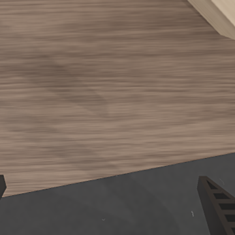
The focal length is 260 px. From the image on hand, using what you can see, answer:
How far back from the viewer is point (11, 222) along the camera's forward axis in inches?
5.56

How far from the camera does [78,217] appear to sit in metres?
0.138

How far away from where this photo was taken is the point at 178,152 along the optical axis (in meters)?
0.119

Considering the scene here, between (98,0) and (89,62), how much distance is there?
0.023 metres

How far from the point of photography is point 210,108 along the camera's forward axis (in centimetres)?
11.0

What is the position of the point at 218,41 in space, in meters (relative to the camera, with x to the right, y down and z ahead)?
(0.040, -0.030, 0.098)

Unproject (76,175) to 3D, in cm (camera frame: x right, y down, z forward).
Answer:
(-2.0, 2.9, 12.7)

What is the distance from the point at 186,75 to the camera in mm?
104

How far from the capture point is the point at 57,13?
0.097 meters

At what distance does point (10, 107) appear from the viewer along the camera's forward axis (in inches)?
4.47

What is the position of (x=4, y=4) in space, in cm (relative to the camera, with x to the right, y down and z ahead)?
(-4.2, -4.2, 9.6)

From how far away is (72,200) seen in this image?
13.3 cm

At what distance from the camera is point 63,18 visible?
0.097 m

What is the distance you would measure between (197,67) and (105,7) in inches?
1.68
